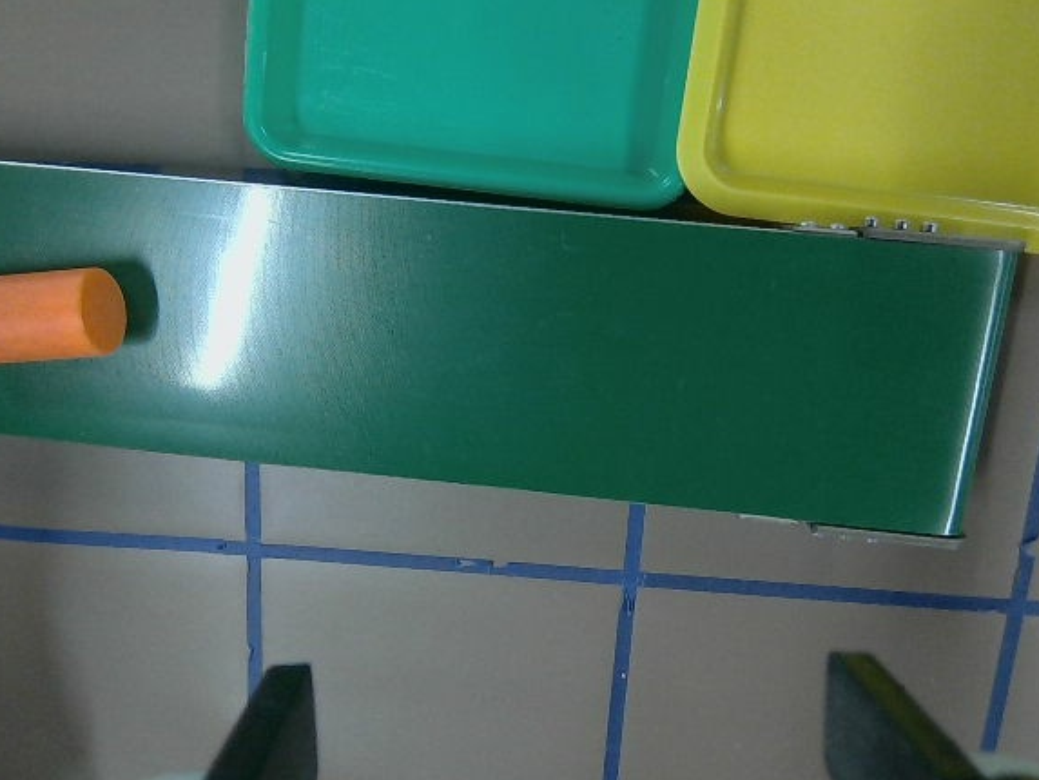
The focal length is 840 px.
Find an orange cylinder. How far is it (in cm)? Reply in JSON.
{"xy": [49, 314], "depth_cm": 42.4}
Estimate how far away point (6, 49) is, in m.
0.50
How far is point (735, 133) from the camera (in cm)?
47.4
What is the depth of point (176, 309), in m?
0.45
